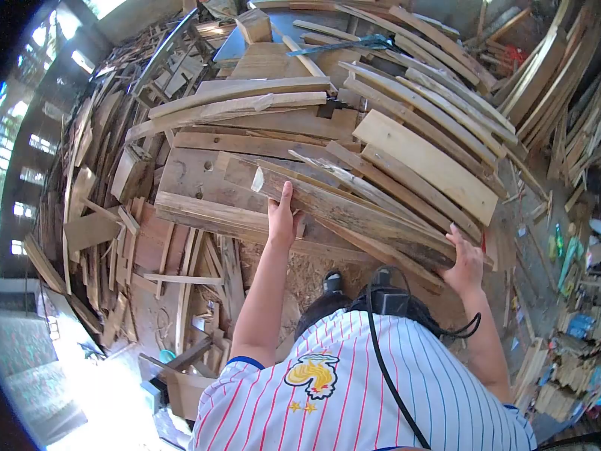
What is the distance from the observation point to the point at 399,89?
22.81 inches

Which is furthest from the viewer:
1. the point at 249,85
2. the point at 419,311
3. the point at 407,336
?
the point at 249,85

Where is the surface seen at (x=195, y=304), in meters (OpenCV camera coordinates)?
(-0.759, 0.550, 1.461)

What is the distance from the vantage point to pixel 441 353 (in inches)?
10.42

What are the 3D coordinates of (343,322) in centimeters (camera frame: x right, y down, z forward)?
(7.6, 18.1, 40.1)

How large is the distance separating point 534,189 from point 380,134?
2.082 meters

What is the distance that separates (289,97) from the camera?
1.938 feet

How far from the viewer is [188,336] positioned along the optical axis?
143.2 centimetres

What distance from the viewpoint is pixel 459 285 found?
0.412 meters

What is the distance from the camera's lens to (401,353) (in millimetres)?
277

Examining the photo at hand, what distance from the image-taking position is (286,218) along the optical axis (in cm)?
47.8

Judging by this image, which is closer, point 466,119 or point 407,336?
point 407,336

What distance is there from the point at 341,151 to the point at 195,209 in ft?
1.411

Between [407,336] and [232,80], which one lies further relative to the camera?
[232,80]

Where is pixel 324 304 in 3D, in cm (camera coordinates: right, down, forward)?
(6.1, 21.2, 59.6)

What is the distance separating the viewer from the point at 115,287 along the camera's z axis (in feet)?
5.140

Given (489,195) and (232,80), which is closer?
(489,195)

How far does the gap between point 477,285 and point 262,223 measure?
1.819 ft

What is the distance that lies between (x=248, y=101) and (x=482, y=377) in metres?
0.893

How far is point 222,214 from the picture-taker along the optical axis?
2.016ft

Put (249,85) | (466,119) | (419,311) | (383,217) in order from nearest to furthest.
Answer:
(419,311) → (383,217) → (466,119) → (249,85)

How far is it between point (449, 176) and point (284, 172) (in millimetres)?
435

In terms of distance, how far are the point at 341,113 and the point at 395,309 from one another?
54.0cm
